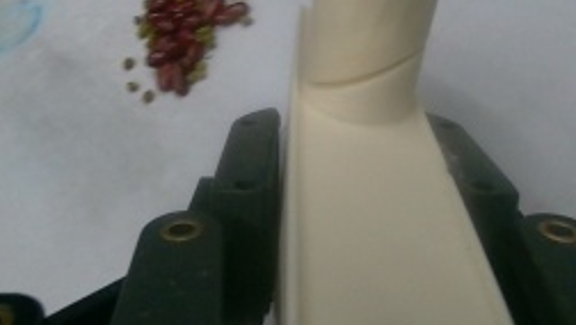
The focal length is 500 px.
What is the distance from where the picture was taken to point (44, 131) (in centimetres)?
24.2

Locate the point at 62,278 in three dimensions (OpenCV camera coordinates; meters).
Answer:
(-0.089, 0.045, 0.200)

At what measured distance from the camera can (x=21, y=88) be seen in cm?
26.3

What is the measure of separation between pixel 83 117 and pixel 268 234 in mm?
186

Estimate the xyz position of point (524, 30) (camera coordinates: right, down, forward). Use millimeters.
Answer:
(90, -50, 182)

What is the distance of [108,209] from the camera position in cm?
20.8

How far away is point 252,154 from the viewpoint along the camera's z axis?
0.092 meters

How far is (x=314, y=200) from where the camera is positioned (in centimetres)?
8.2

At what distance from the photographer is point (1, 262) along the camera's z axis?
0.214 m

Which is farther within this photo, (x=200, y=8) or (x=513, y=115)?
(x=200, y=8)

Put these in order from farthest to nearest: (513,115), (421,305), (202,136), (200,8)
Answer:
(200,8)
(202,136)
(513,115)
(421,305)

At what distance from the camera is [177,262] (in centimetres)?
6.7

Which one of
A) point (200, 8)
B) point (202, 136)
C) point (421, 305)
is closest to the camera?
point (421, 305)

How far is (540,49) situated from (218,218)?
0.150 m

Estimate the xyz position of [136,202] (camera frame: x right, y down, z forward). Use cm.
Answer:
(-6.2, 1.6, 20.5)

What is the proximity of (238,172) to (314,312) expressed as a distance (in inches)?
1.13

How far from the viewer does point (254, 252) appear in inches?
3.15

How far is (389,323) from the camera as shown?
0.216 ft

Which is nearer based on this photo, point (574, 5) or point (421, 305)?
point (421, 305)

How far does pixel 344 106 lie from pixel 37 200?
7.05 inches

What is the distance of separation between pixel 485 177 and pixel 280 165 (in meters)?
0.036

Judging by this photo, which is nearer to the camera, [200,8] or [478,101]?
[478,101]

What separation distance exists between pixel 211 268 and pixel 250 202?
0.69 inches
